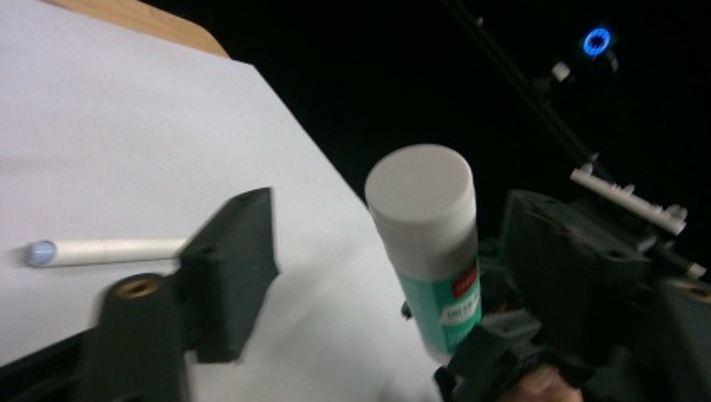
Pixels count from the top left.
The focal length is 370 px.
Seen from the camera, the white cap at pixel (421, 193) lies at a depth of 85 millimetres.
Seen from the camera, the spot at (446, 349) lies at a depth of 131 millimetres.
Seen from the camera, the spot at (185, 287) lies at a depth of 72 millimetres.
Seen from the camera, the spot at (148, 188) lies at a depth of 248 millimetres.
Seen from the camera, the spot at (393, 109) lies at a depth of 1107 millimetres.
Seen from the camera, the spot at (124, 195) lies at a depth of 230 millimetres.
